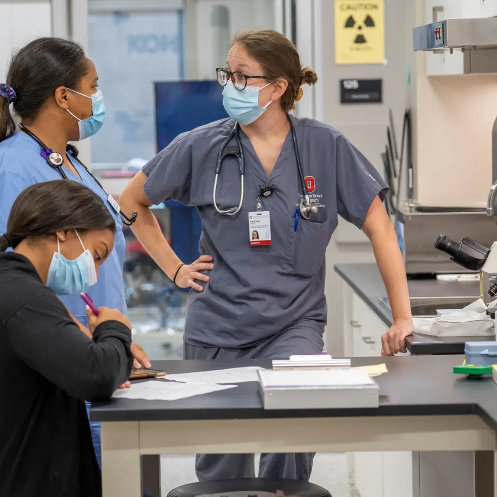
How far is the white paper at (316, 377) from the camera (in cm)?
344.8
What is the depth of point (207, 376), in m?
3.870
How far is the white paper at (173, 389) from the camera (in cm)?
362.9
